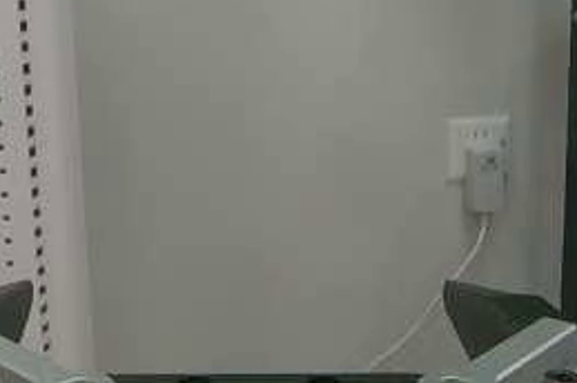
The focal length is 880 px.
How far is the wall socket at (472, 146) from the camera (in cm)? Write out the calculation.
Physical span ≈ 7.9 cm
Opposite edges: (448, 146), (506, 146)
Span in pixels = 506 − 448 = 58 px
Depth = focal length × physical span / span in pixels = 880 × 7.9 / 58 = 119.9 cm
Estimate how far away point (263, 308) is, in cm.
117.8
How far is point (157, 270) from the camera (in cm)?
115.2
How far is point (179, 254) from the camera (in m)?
1.15
